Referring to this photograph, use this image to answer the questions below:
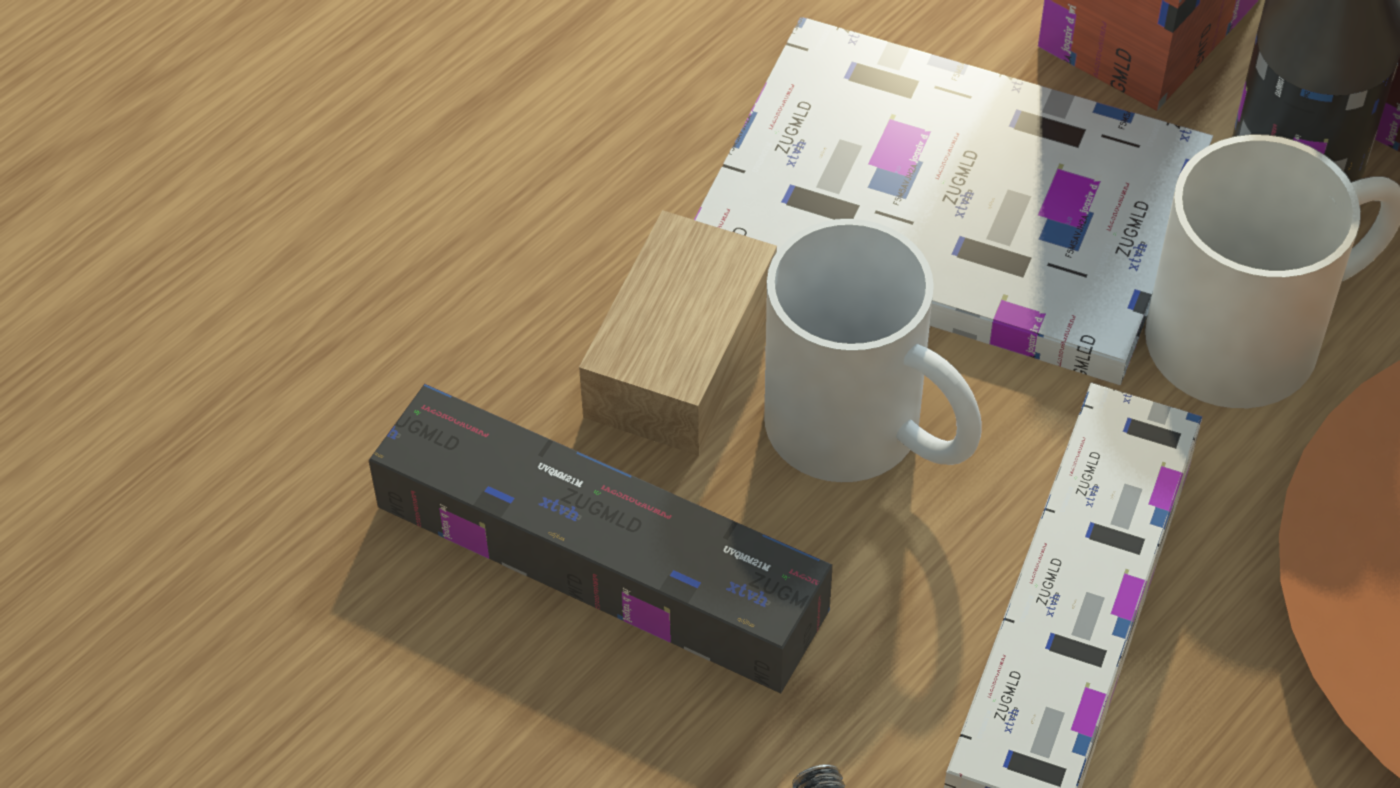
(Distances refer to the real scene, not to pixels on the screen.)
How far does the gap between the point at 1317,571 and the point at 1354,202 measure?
0.501 feet

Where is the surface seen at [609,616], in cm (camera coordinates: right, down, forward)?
(-3.7, 9.1, 106.5)

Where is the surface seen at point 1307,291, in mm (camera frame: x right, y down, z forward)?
(247, -42, 1060)

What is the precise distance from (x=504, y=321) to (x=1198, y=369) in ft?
0.994

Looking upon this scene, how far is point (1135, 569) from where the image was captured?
3.378ft

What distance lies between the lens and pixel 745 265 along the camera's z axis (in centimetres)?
112.3

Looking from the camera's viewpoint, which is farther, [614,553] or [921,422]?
[921,422]

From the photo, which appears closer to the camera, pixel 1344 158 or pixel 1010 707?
pixel 1010 707

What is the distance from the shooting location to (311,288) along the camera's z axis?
1.165m

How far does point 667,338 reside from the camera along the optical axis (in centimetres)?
110.1

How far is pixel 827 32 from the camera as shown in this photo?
4.034ft

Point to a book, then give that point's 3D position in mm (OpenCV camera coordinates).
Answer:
(968, 187), at (121, -93, 1173)

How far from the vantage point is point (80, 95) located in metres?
1.233

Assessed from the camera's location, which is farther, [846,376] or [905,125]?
[905,125]

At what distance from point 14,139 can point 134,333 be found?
5.27 inches

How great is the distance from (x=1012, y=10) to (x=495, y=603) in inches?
16.03

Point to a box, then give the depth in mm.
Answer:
[603,537], 1043 mm

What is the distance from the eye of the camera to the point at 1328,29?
108.6 cm

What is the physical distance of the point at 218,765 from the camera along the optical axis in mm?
1027
